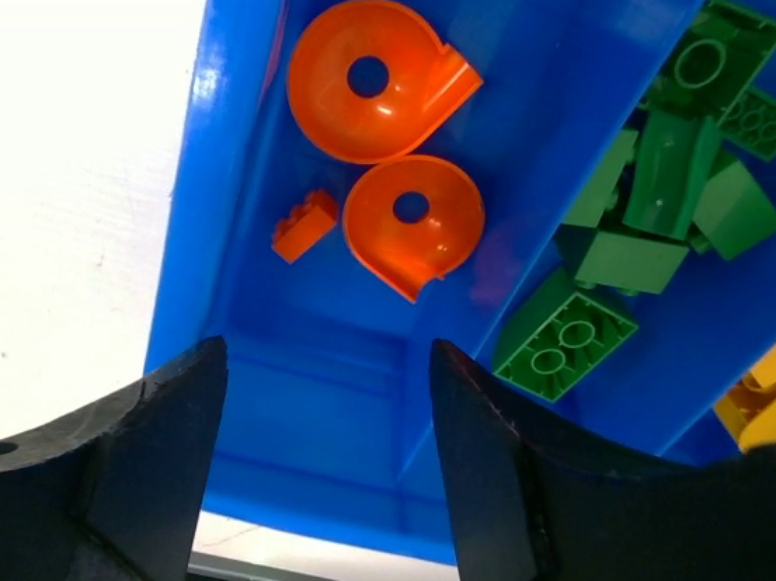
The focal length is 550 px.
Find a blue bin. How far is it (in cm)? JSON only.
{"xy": [326, 452], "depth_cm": 20.3}
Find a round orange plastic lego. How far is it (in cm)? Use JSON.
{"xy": [428, 80], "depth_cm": 16.5}
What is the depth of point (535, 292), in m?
0.22
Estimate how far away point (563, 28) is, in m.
0.17
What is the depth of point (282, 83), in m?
0.18
